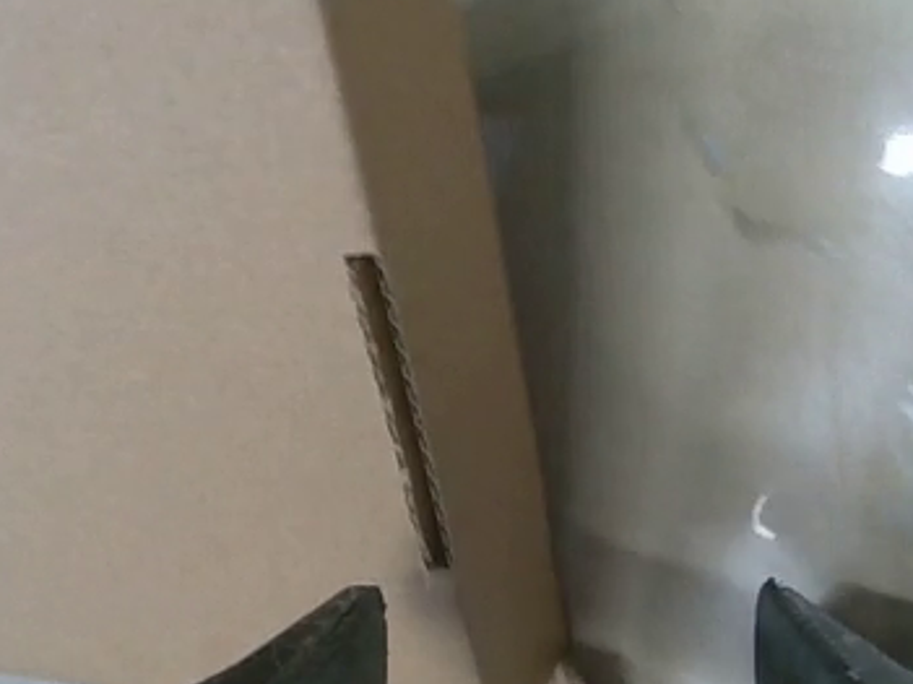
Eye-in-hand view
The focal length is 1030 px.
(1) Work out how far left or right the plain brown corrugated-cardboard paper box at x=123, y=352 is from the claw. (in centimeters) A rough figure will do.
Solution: Left by 7 cm.
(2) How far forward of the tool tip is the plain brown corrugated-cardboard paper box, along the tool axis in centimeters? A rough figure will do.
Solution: 4 cm.
